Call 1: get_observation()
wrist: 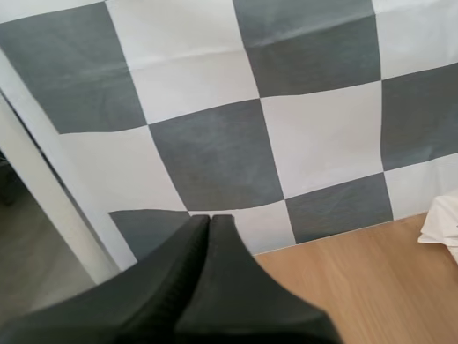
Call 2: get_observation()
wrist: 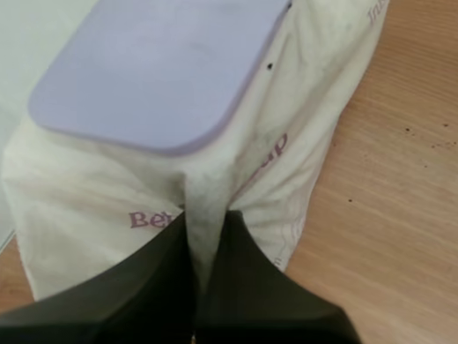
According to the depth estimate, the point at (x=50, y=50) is 17.3 centimetres from the camera.
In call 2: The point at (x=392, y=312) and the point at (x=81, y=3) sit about 20.8 centimetres from each other.
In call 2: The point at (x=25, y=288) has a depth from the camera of 16.3 centimetres.
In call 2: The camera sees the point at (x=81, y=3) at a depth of 18.0 centimetres.
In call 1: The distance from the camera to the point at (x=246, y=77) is 42.5 centimetres.
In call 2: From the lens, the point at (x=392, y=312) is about 13.6 centimetres away.
